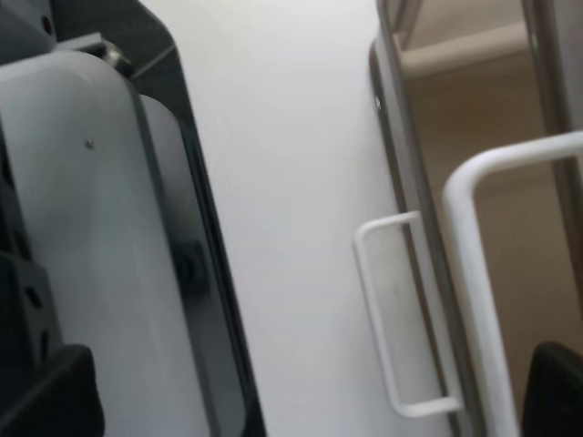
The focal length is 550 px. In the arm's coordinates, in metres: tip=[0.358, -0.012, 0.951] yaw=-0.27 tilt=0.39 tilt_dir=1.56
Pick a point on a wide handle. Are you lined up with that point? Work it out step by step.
Wide handle: pixel (474, 274)
Where the gripper would land: (322, 259)
Offset right in the image ≈ 0.037 m
Offset up in the image ≈ 0.017 m, ignoring height (the point only appears below the landing spot because of the viewpoint)
Image right, in the arm's axes = (cos(yaw), sin(yaw)) = (cos(-0.27), sin(-0.27)) = (0.964, -0.267)
Image up, in the arm's axes = (-sin(yaw), cos(yaw)) = (0.267, 0.964)
Move = offset right × image right + offset up × image up = 0.037 × (0.964, -0.267) + 0.017 × (0.267, 0.964) = (0.040, 0.007) m
New position = tip + move = (0.358, -0.012) + (0.040, 0.007) = (0.398, -0.005) m
Length of the move = √(0.040² + 0.007²) = 0.041 m
Lined up (within 0.02 m)? 0.041 ≥ 0.02, so no
